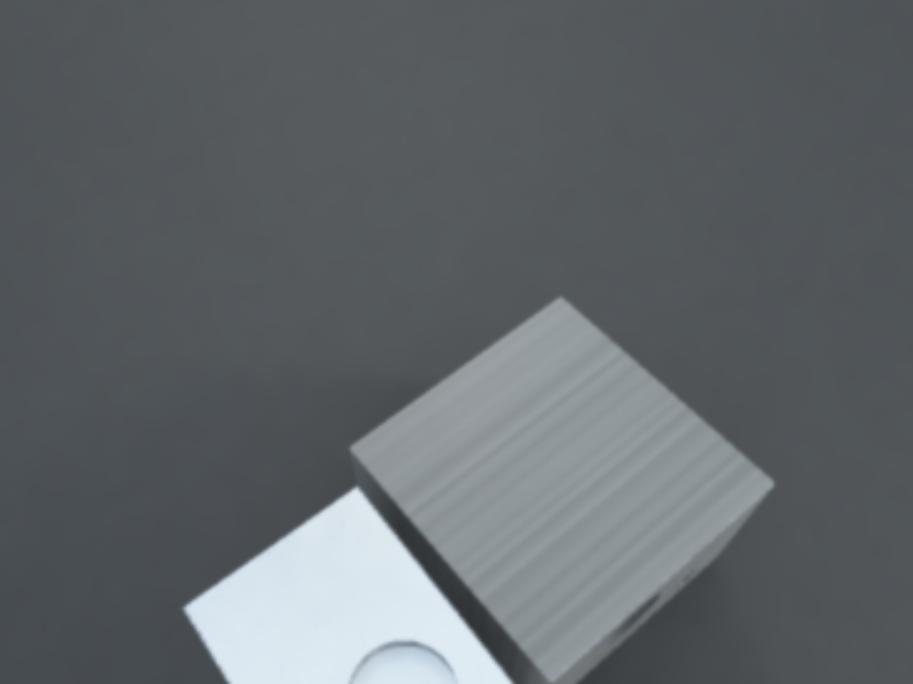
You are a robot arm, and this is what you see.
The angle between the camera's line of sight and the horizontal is 56 deg.
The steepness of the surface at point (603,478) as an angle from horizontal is 0 deg.
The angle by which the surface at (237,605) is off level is 0 deg.
